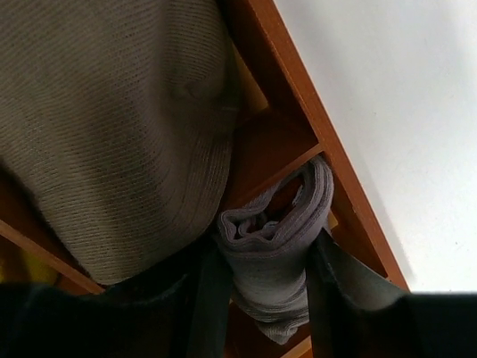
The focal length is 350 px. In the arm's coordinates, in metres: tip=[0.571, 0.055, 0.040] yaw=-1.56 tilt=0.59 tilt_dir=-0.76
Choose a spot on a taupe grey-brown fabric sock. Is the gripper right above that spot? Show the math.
Taupe grey-brown fabric sock: pixel (266, 256)
Spot straight below the gripper: (270, 224)
Gap right in the image ≈ -0.015 m
Gap up in the image ≈ 0.012 m (as if seen from straight overhead; perspective puts the point's pixel below the landing spot)
Image right, in the arm's axes = (cos(yaw), sin(yaw)) = (cos(-1.56), sin(-1.56)) = (0.011, -1.000)
Image up, in the arm's axes = (-sin(yaw), cos(yaw)) = (1.000, 0.011)
Move = gap right · image right + gap up · image up = -0.015 · (0.011, -1.000) + 0.012 · (1.000, 0.011) = (0.012, 0.015) m
Target = tip + move = (0.571, 0.055) + (0.012, 0.015) = (0.583, 0.070) m
Length of the move = √(0.012² + 0.015²) = 0.019 m
Lined up (within 0.02 m)? 0.019 < 0.02, so yes
